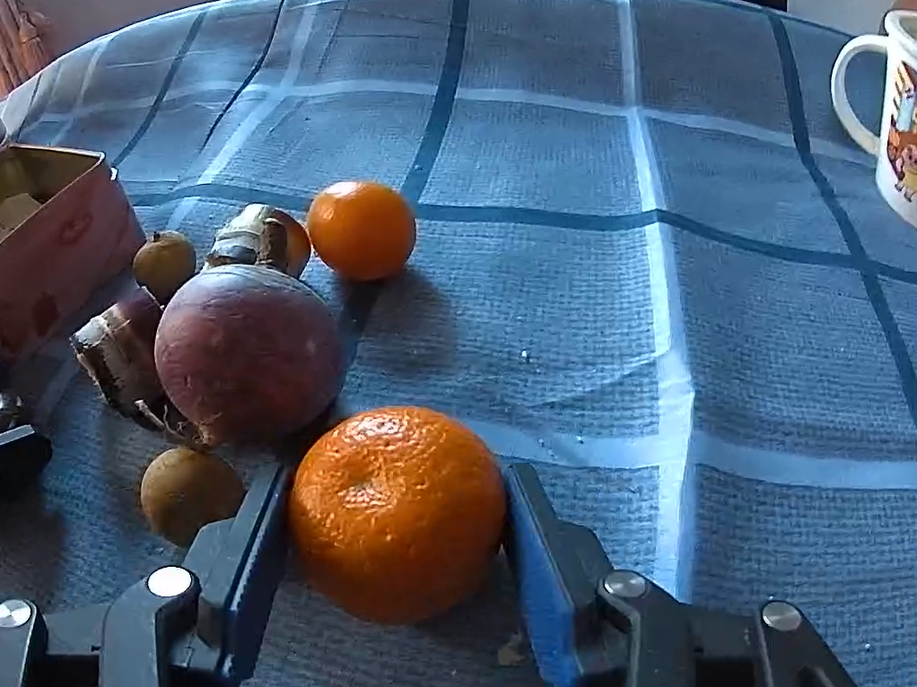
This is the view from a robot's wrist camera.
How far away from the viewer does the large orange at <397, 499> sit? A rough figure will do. Approximately 0.10 m.
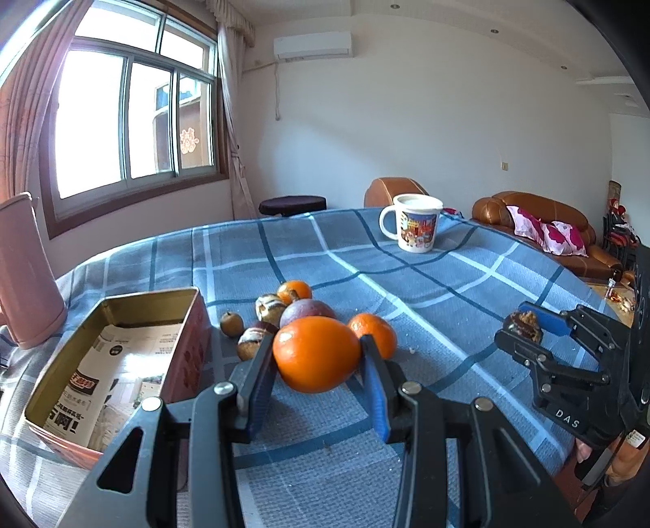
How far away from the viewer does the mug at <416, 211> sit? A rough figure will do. Approximately 0.40 m.
